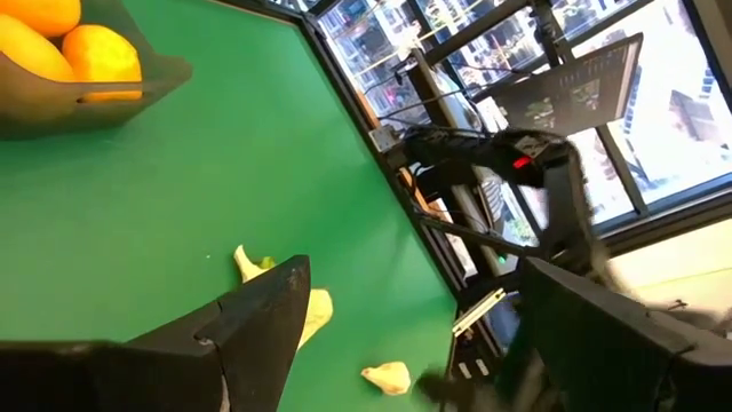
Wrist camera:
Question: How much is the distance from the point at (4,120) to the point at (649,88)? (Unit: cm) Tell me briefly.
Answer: Best guess: 369.7 cm.

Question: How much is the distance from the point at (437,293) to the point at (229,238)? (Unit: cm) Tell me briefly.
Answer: Best guess: 52.5 cm.

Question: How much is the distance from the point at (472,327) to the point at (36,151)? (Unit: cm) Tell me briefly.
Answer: Best guess: 88.0 cm.

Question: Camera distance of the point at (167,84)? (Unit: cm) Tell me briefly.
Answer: It's 30.4 cm away.

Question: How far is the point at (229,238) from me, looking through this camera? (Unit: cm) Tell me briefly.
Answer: Somewhere near 38.5 cm.

